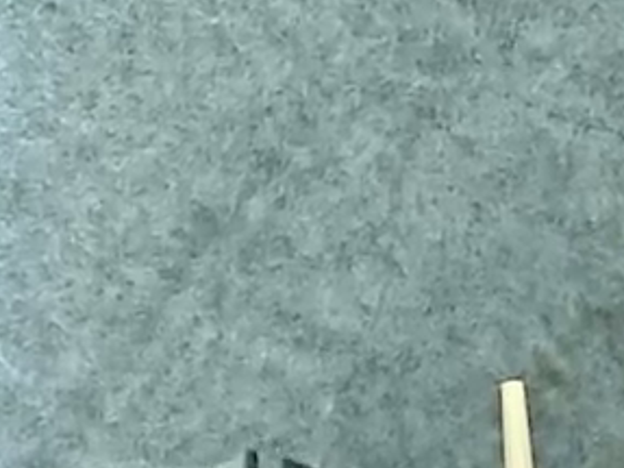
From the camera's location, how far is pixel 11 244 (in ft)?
0.585

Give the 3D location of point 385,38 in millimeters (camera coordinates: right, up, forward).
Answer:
(15, 40, 205)

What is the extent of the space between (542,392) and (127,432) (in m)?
0.080

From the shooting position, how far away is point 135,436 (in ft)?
0.564

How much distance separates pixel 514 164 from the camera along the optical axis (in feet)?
0.664

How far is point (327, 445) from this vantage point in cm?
17.8

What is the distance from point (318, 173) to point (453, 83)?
0.117ft

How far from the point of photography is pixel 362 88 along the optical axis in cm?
20.1

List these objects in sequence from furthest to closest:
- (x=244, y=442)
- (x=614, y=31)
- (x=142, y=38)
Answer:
(x=614, y=31), (x=142, y=38), (x=244, y=442)

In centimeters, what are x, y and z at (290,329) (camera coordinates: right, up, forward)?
(-0.4, -1.8, 18.3)

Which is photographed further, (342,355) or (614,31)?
(614,31)

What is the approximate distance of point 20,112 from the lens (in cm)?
18.6

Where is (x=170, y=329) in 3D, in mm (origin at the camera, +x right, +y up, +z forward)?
(-26, -17, 179)

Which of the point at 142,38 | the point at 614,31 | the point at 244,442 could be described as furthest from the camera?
the point at 614,31

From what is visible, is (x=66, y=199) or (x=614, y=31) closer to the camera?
(x=66, y=199)

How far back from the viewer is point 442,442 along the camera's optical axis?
182 mm

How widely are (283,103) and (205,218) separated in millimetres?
29

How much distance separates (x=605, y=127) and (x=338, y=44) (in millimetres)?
59

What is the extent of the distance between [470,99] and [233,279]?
6.3 cm

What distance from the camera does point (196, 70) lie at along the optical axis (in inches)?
7.68

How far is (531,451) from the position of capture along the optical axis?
0.185m
